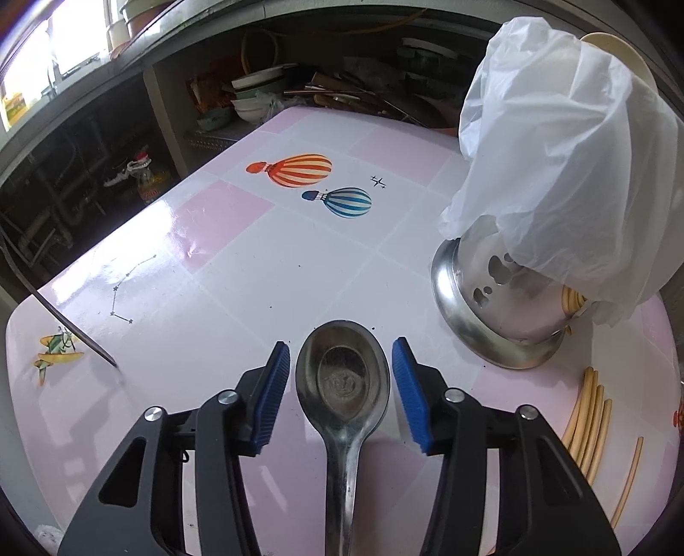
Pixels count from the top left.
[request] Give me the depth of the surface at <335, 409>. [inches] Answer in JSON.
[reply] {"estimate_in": 4.3}
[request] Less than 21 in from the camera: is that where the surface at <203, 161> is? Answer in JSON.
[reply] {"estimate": false}
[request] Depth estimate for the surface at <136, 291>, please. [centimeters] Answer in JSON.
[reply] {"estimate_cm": 17.0}
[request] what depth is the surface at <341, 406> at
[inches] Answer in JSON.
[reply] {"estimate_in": 4.4}
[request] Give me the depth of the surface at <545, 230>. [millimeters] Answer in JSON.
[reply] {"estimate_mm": 62}
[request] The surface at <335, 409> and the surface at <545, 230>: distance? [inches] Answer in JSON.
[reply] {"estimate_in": 4.3}
